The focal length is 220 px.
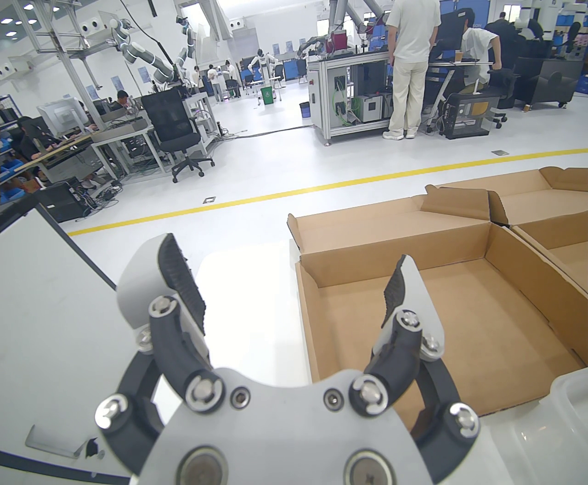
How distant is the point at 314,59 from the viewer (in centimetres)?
284.8

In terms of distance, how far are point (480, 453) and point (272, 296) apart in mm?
312

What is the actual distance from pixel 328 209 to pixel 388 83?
276.7cm

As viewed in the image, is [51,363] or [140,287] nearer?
[140,287]

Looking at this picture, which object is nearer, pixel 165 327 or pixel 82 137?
pixel 165 327

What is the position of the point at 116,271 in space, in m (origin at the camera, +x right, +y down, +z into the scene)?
(-1.352, 0.206, 1.705)

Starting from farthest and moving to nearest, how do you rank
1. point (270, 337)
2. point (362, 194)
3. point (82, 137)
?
point (82, 137) → point (362, 194) → point (270, 337)

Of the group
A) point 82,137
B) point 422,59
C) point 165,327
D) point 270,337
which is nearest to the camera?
point 165,327

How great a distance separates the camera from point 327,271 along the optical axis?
362mm

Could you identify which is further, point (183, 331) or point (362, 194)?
point (362, 194)

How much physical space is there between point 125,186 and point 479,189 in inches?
159.94

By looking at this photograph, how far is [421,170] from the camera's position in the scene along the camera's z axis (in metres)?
2.030

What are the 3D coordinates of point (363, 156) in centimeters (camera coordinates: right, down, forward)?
(88.3, -101.4, 245.8)

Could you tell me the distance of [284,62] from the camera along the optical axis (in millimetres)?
5422

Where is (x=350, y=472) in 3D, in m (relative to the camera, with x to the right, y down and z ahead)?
(0.014, 0.049, 0.044)

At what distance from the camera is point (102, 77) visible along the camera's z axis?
11.986 feet

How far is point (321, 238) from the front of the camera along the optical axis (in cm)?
41.5

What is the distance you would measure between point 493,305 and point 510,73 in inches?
158.38

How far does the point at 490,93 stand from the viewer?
2.343m

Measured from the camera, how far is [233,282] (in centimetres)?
42.4

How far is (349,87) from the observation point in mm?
2952

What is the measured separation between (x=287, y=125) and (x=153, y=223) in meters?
3.020

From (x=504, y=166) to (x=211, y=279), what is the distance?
8.823 ft
